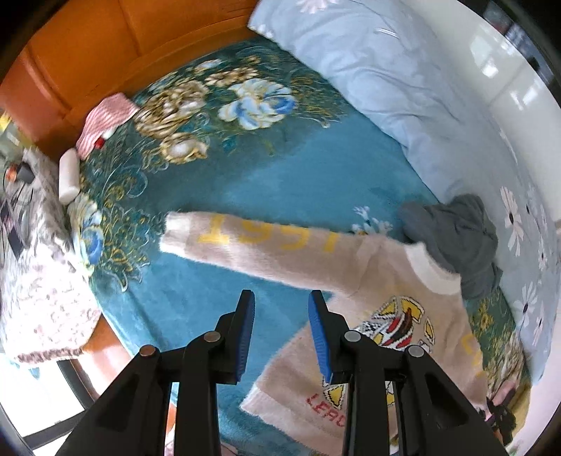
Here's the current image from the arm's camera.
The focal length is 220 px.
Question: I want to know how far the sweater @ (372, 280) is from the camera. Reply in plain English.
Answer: Roughly 0.327m.

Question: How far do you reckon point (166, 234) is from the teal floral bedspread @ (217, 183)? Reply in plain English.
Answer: Roughly 0.137m in a straight line.

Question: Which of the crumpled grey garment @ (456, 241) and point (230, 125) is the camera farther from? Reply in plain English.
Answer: It's point (230, 125).

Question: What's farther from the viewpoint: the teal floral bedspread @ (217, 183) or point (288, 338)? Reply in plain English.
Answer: The teal floral bedspread @ (217, 183) is further.

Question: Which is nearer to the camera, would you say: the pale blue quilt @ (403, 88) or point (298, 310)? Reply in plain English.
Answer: The closer one is point (298, 310).

